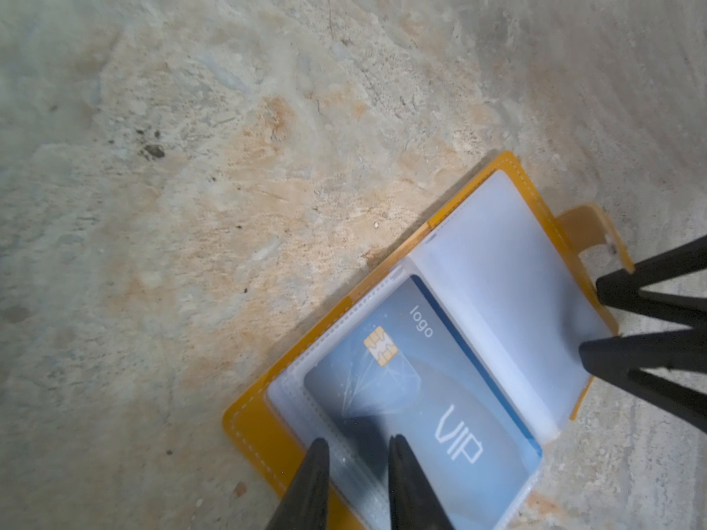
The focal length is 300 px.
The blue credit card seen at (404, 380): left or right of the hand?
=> right
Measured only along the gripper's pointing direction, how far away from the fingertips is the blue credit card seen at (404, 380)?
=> 17 mm
